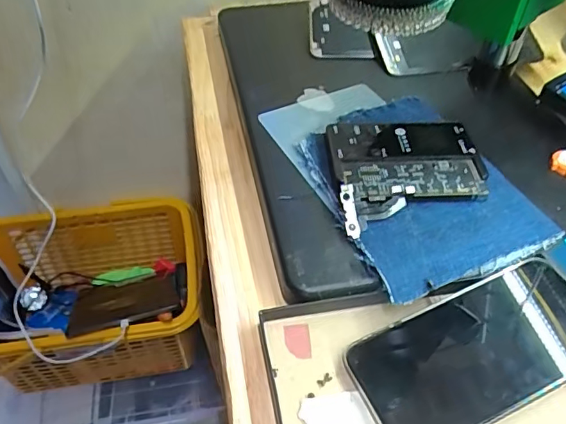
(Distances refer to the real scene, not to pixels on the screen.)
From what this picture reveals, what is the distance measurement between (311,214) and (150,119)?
0.461 metres

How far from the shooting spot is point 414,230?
1.076 feet

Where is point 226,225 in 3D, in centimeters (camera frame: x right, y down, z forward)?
(-4.1, 1.0, 36.4)

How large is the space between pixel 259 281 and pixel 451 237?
4.93 inches

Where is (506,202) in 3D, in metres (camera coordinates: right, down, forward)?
(0.151, -0.006, 0.345)

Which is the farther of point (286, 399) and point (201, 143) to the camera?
point (201, 143)

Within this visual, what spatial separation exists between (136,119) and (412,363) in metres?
0.576

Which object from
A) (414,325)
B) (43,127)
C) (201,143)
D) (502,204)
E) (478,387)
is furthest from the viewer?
(43,127)

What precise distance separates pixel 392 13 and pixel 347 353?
191mm

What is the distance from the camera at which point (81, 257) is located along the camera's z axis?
89.4cm

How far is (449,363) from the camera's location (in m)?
0.278

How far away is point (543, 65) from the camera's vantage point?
0.489 meters

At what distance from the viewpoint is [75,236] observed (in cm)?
85.5

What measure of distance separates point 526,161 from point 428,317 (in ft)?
0.523

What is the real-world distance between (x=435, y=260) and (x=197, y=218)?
578mm

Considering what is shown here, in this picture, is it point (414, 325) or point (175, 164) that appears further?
point (175, 164)

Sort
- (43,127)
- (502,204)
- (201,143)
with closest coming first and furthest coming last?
(502,204), (201,143), (43,127)

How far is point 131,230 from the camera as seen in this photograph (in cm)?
87.1

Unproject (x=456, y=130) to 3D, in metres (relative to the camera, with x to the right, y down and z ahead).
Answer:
(0.129, -0.060, 0.377)

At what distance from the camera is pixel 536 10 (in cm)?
35.6

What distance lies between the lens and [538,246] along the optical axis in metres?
0.324

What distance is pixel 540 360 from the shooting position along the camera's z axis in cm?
27.0

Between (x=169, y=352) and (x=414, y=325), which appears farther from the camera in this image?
(x=169, y=352)
